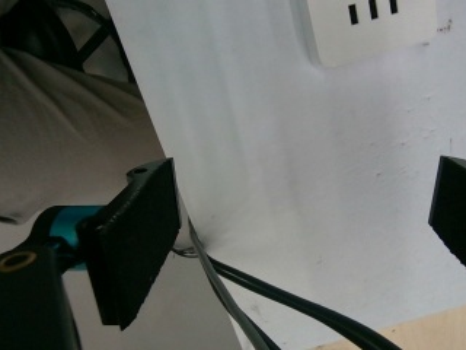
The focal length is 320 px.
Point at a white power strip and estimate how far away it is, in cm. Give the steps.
Pixel: (356, 28)
Opposite edges: (306, 33), (434, 33)
Apparent span = 434 - 306 = 128 px
Actual span: about 8.9 cm
Depth = focal length * actual span / apparent span = 320 * 8.9 / 128 = 22.2 cm
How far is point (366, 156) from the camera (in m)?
0.272
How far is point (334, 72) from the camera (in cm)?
24.9
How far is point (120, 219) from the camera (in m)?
0.070
